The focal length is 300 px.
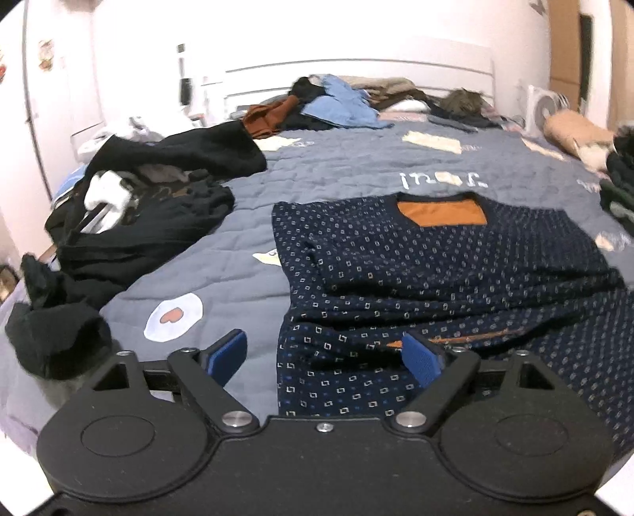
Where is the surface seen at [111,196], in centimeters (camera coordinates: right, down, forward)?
(-35.3, -10.7, 38.8)

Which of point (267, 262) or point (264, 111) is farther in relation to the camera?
point (264, 111)

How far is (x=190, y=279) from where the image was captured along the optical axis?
12.98 inches

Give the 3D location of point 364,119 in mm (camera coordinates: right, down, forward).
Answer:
(152, -551, 1053)

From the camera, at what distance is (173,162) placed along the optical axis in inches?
20.27

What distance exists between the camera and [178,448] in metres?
0.05

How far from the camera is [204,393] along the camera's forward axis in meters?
0.07

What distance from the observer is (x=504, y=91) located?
5.184ft

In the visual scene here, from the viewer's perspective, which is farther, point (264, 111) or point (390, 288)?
point (264, 111)

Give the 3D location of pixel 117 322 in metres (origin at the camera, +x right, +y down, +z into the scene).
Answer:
(-0.233, 0.069, 0.269)

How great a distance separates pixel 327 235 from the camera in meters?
0.36

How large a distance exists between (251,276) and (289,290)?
0.05m

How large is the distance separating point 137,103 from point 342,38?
153.6cm

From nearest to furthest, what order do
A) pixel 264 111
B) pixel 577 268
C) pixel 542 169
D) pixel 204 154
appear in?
pixel 577 268 < pixel 204 154 < pixel 542 169 < pixel 264 111

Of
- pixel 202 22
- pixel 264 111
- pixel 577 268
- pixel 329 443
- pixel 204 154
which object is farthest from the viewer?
pixel 202 22

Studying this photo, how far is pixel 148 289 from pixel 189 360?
28.2 centimetres

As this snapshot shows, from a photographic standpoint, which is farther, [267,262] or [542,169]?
[542,169]

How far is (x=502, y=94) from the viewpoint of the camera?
62.78 inches

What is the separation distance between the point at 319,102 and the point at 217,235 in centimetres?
92.0

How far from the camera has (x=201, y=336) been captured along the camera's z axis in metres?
0.26

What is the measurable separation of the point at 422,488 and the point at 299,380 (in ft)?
0.51

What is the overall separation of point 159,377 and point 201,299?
227 mm

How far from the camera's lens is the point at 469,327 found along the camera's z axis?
0.23 metres
